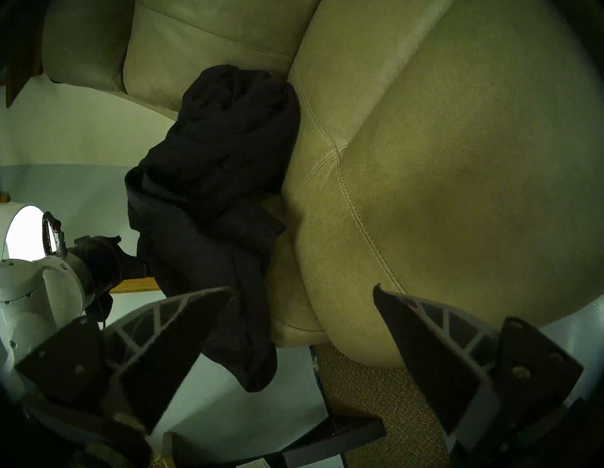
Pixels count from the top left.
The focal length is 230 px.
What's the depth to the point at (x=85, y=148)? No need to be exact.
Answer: 1059 millimeters
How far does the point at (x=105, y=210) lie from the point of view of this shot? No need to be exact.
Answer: 1084 millimeters
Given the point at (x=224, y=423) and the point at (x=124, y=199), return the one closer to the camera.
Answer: the point at (x=224, y=423)
